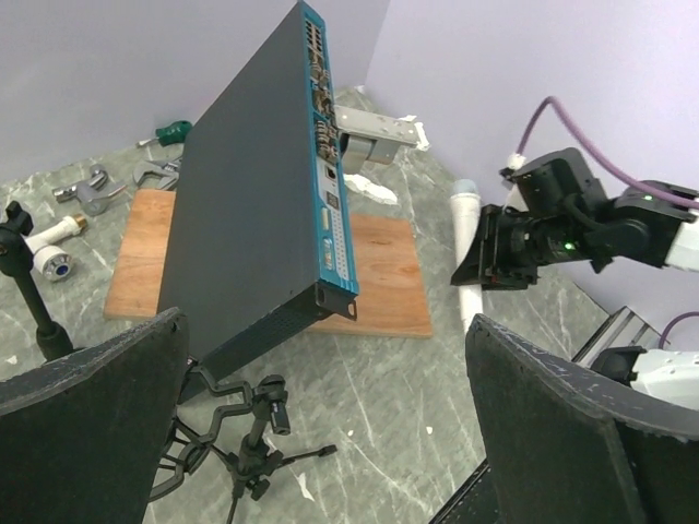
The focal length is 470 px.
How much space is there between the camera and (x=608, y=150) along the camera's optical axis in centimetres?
74.6

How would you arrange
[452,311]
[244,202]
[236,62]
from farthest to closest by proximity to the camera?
[236,62] → [452,311] → [244,202]

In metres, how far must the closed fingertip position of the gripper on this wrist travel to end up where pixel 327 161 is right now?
0.327

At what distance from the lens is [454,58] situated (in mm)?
878

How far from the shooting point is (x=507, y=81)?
0.823 meters

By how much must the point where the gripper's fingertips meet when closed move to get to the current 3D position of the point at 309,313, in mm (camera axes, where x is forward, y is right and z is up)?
(242, -26, -25)

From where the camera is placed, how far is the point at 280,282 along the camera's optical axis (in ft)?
1.282

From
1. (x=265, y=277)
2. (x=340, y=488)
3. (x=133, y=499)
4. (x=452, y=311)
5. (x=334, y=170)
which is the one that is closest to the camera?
(x=133, y=499)

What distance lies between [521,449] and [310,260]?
0.926 ft

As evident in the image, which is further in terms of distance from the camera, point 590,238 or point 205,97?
point 205,97

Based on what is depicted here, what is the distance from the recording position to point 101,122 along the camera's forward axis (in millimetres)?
702

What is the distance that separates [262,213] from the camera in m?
0.455

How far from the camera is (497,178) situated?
0.919 m

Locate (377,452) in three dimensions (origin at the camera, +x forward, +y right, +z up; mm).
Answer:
(571, 34, -232)

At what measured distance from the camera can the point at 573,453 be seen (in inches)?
3.06

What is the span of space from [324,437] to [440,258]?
367mm

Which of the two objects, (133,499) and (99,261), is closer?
(133,499)

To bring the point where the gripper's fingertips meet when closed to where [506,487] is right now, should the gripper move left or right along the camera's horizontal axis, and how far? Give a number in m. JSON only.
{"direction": "right", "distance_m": 0.044}

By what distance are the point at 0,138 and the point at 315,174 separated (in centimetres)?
48.6

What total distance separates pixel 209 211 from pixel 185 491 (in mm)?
311

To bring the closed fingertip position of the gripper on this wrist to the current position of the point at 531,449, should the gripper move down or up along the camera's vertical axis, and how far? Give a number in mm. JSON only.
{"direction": "down", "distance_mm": 20}

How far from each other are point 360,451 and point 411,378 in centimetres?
12.6

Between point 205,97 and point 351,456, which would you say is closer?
point 351,456

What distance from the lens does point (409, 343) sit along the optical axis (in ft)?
2.227

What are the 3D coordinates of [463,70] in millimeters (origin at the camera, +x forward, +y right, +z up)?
(875, 211, 355)

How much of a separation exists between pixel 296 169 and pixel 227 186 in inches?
5.56

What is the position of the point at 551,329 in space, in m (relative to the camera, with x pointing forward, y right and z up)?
(0.767, 0.328, -0.109)
